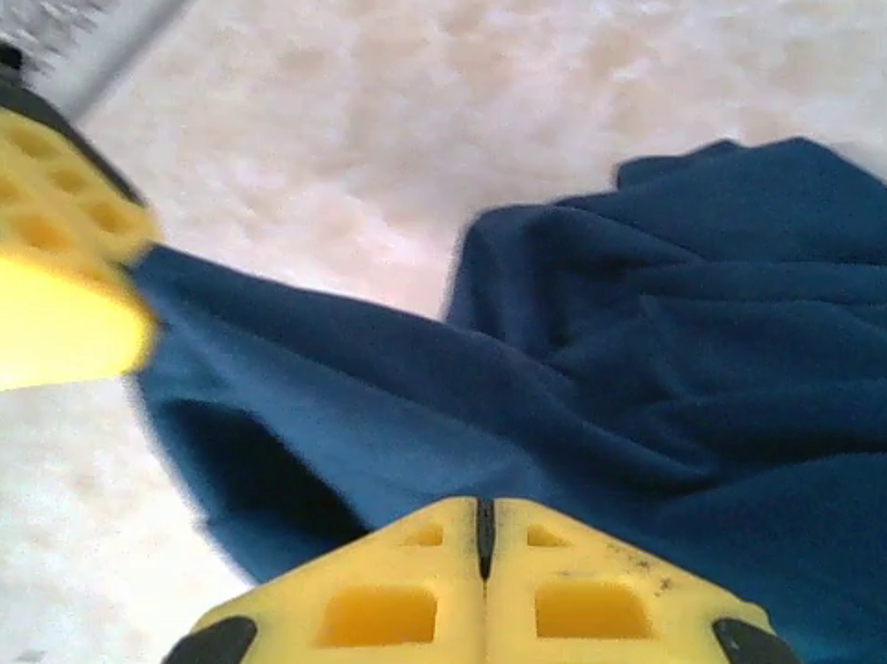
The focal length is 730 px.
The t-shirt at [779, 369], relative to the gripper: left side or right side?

right

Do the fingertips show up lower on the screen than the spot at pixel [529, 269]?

yes

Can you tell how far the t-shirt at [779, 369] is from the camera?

~11.4 inches

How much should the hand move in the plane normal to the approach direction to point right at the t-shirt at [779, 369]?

right 4.6 inches and down 3.6 inches

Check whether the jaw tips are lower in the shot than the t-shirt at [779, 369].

yes

